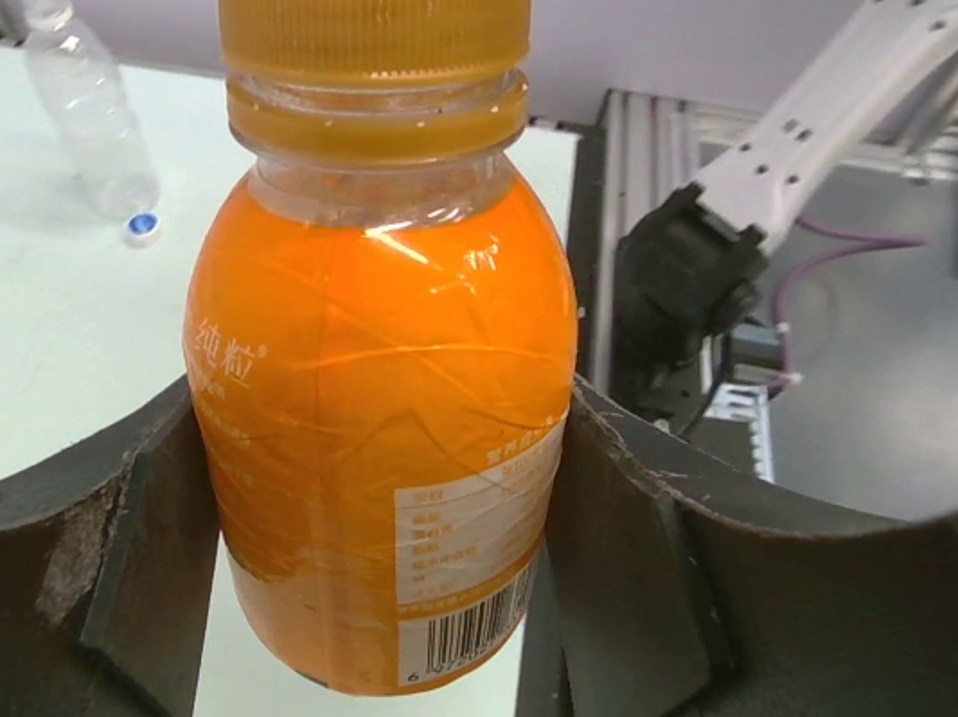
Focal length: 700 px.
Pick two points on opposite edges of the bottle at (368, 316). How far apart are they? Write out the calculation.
Real size ≈ 5.7 cm
Endpoints: (187, 316), (576, 316)
Apparent size = 576 - 187 = 389 px
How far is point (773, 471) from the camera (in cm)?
49.9
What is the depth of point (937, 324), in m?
0.58
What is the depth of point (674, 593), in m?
0.08
